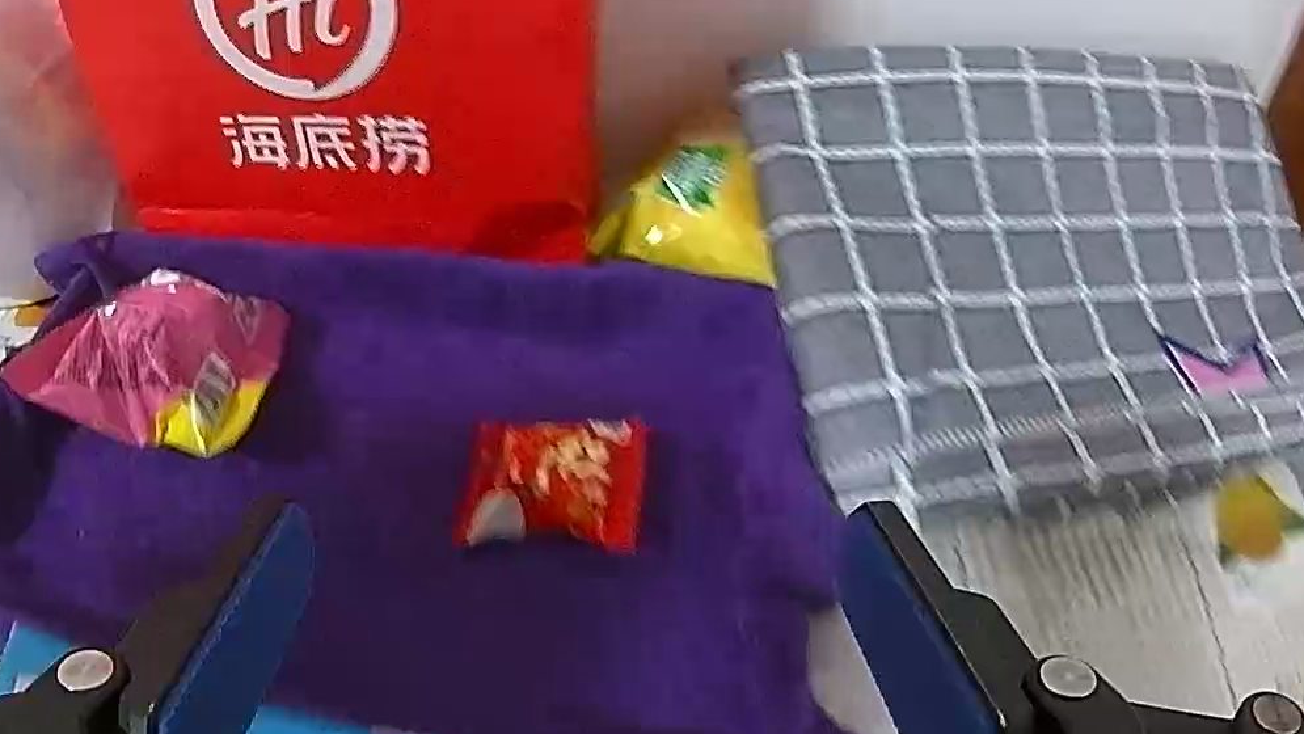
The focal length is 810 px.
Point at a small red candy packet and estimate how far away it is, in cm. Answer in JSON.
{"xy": [555, 486], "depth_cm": 28.0}
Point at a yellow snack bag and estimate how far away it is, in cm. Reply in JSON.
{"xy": [690, 205], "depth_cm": 35.6}
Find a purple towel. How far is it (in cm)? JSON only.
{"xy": [427, 585], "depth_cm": 27.0}
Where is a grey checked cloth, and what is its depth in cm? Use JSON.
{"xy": [1030, 270], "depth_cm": 32.9}
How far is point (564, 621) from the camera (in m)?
0.26
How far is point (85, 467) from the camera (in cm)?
29.8
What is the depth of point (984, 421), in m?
0.28
